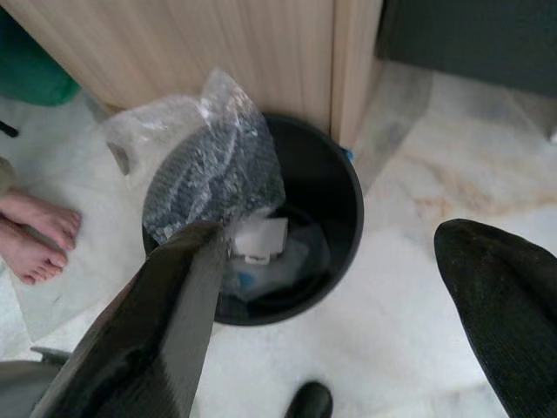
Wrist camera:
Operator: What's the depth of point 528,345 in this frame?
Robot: The z-distance from the camera to point 528,345 is 6.4 cm.
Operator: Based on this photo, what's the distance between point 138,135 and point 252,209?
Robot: Straight-line distance, point 138,135 to point 252,209: 21.1 cm.
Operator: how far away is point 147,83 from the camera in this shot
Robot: Measured from the camera, point 147,83 is 64.9 cm away.
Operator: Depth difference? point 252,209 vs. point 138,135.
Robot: Seen from the camera, point 252,209 lies further off than point 138,135 by about 9.9 cm.
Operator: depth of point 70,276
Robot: The camera's distance to point 70,276 comes out to 75.0 cm.
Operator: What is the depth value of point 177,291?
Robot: The depth of point 177,291 is 6.4 cm.
